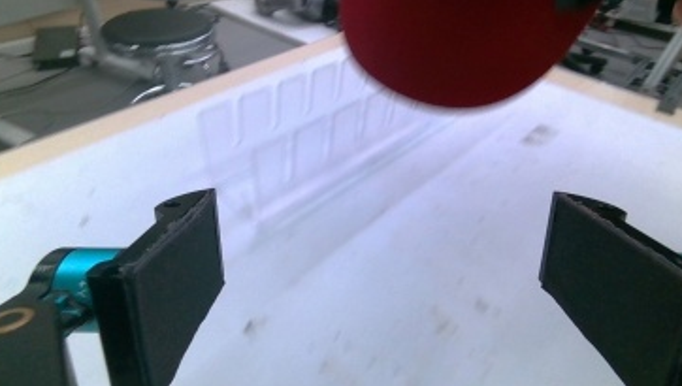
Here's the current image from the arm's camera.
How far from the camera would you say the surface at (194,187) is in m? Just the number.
0.334
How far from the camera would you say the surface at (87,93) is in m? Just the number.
1.709
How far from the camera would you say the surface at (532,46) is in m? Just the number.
0.227
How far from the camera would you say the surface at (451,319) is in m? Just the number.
0.256
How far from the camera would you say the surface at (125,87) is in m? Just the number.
1.761
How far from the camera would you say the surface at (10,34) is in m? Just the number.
2.007
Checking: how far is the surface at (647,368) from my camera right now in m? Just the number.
0.069
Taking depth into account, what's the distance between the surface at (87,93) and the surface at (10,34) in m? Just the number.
0.739
